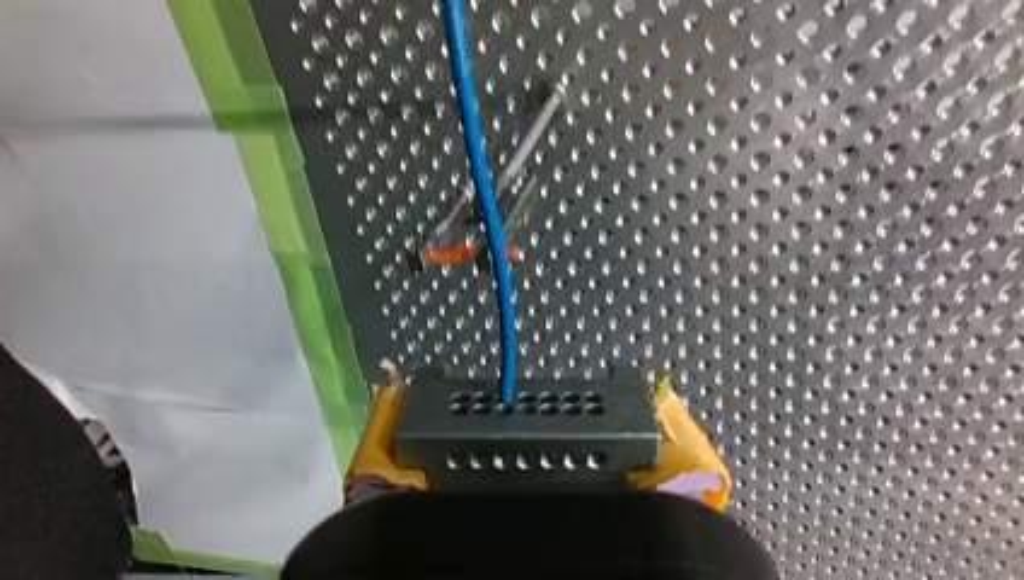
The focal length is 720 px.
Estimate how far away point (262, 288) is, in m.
0.498
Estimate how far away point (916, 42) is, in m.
0.316
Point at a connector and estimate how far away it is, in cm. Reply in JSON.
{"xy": [527, 419], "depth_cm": 12.5}
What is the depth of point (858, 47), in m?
0.323
